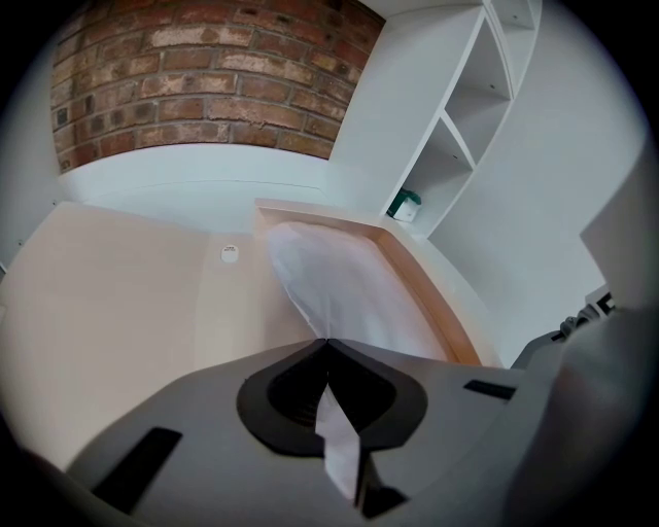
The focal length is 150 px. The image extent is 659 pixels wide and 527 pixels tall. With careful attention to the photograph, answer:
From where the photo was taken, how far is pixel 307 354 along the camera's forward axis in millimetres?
85

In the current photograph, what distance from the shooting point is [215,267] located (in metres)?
0.15

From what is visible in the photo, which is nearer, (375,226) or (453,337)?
(453,337)

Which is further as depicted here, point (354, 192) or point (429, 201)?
point (429, 201)

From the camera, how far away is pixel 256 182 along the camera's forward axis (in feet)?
1.07

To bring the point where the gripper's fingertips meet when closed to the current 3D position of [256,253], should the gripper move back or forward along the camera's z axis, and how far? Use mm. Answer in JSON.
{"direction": "forward", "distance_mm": 63}

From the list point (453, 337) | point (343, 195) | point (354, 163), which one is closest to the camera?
point (453, 337)

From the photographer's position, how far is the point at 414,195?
0.36m

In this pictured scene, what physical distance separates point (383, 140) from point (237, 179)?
1.033ft

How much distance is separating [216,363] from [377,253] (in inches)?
8.66

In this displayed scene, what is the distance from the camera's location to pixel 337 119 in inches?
13.70

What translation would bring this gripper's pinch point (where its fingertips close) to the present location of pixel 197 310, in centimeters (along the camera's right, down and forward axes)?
(-12.3, -1.1, 0.1)

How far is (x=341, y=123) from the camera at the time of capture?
358mm

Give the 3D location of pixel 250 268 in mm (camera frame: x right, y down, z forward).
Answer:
(-86, 6, 164)

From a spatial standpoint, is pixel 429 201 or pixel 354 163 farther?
pixel 429 201

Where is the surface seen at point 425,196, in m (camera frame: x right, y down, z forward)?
(0.294, -0.199, 0.398)

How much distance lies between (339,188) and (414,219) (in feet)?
0.86

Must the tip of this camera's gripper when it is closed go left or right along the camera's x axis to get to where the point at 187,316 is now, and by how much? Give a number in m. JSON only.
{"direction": "left", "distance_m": 0.128}

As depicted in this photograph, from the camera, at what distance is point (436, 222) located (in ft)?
1.29

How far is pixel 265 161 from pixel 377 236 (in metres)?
0.30

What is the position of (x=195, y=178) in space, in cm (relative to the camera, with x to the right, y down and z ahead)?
(-28.4, -18.1, 24.9)

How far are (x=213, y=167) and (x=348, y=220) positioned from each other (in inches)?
12.27

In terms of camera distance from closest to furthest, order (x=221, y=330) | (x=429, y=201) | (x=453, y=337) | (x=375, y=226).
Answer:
(x=221, y=330) → (x=453, y=337) → (x=375, y=226) → (x=429, y=201)

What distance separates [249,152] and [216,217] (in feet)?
0.57

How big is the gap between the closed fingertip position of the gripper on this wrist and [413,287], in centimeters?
13.3

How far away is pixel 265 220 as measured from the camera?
0.18 metres

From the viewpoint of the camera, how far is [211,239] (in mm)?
168
